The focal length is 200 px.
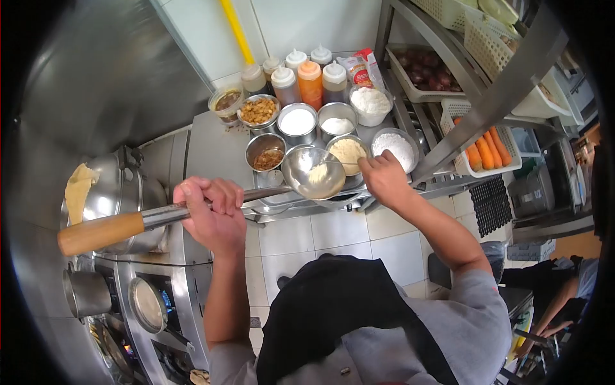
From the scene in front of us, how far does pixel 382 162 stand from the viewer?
0.382 meters

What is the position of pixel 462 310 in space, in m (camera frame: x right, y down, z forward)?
(0.205, 0.157, 0.161)

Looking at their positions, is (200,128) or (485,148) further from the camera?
(200,128)

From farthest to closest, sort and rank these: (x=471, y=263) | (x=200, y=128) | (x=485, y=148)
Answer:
1. (x=200, y=128)
2. (x=485, y=148)
3. (x=471, y=263)

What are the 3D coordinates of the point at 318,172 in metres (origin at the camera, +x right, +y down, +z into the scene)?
(0.028, -0.044, 0.474)

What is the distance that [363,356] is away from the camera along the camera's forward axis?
16.0 cm

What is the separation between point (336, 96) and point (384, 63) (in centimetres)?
29.8

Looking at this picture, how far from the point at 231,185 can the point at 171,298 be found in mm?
778

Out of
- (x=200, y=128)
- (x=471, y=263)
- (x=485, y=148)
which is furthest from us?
(x=200, y=128)

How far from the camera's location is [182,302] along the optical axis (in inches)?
24.71

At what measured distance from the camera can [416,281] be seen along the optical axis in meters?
1.203

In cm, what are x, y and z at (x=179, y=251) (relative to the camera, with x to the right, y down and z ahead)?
(-53.7, 25.4, 67.9)

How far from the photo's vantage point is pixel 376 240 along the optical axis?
4.369ft

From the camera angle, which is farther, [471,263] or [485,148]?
[485,148]

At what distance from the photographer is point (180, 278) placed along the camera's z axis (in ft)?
2.129

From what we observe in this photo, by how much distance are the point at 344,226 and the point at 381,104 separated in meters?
0.981

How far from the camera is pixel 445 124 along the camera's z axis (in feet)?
1.664

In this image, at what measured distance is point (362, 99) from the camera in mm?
587

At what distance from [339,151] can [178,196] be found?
0.447 metres

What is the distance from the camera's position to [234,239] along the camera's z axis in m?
0.231

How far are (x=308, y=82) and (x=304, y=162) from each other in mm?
268

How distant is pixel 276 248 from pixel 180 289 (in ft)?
2.692
